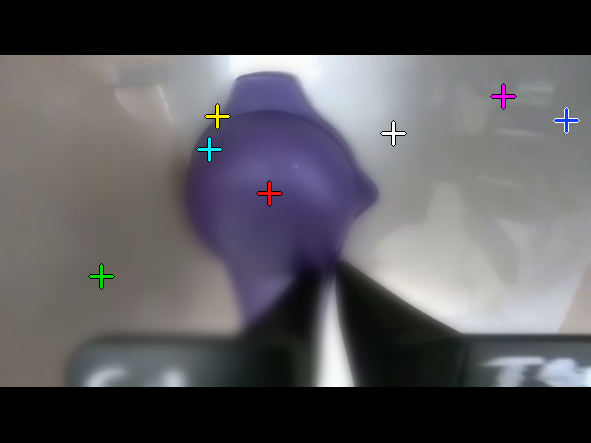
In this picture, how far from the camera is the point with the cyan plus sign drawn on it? 8.3 centimeters
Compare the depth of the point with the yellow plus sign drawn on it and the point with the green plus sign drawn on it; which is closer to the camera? The point with the yellow plus sign drawn on it
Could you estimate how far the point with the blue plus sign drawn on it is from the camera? 7.5 centimeters
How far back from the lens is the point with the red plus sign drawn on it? 8.4 centimeters
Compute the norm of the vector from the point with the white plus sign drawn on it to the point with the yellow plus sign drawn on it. 5.1 centimeters
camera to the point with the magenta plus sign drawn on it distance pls 7.4 centimeters
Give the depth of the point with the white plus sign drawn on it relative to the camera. 8.2 centimeters
